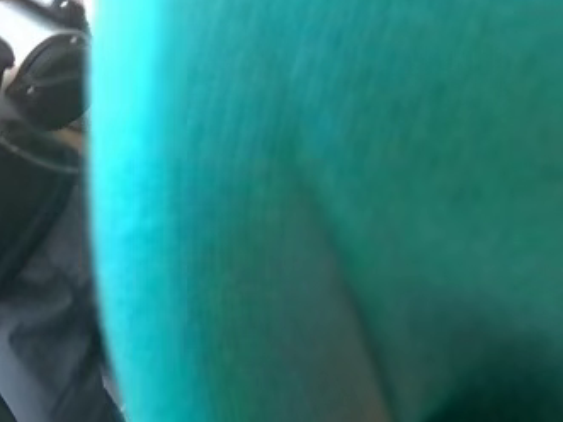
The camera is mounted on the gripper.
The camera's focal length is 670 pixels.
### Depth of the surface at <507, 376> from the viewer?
Around 6.5 cm.

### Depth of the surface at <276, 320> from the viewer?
Around 5.9 cm.

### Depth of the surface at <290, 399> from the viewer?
Around 6.0 cm.

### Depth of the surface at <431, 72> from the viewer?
Around 6.2 cm.

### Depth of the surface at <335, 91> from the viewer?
Around 6.1 cm.

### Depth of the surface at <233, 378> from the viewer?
Around 5.8 cm.

